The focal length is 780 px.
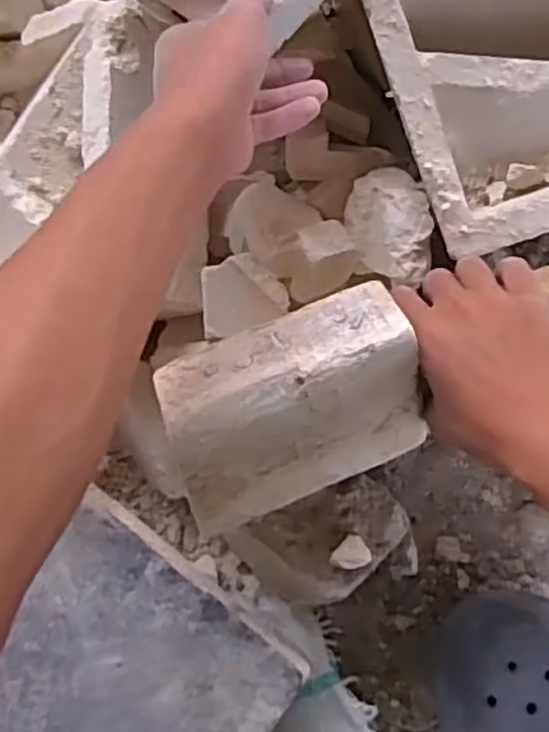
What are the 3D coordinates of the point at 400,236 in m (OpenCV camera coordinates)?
(0.081, -0.084, 0.487)

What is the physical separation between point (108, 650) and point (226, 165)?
31.7cm

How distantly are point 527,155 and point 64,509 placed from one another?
1.133 feet

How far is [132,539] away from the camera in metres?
0.535

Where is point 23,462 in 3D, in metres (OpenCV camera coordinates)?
(-0.079, 0.028, 0.269)

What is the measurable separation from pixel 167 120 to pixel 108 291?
0.085 meters

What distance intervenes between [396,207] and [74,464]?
283 mm

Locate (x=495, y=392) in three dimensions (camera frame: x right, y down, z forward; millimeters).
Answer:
(111, 11, 393)

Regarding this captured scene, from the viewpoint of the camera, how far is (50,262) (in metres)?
0.295

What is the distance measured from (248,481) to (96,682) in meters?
0.179

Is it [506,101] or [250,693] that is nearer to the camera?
[506,101]

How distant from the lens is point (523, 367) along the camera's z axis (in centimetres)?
39.6

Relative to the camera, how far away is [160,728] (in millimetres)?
530

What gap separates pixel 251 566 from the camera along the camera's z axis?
58.5 cm

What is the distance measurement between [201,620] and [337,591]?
8.7 cm

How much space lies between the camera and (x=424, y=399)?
45.7cm

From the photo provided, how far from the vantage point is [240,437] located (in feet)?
1.388

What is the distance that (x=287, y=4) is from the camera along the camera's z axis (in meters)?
0.433

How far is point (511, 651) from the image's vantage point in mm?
530
